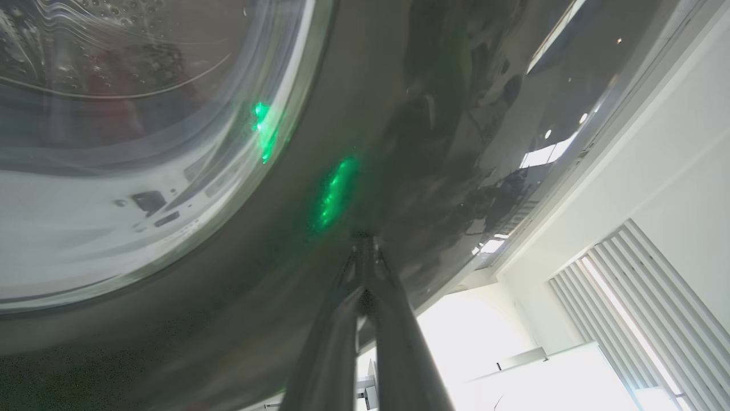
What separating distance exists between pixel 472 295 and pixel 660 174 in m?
1.462

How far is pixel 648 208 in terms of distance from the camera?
1.520 meters

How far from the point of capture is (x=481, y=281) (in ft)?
7.923

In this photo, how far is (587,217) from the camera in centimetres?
181.9

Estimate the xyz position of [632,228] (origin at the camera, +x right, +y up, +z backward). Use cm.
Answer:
(157.8, -16.9, -158.9)

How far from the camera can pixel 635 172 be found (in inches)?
61.56

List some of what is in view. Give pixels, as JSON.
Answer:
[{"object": "glass window", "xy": [114, 143]}]

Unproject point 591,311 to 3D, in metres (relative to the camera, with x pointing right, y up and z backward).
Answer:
(1.500, -0.740, -1.803)

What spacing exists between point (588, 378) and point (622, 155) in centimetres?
126.1

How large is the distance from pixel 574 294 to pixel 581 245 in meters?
0.354

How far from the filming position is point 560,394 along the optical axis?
44.56 inches

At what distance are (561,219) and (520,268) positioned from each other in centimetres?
55.0

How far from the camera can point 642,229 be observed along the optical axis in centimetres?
155.0

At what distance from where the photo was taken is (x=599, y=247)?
69.33 inches

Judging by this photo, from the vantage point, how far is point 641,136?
1517mm
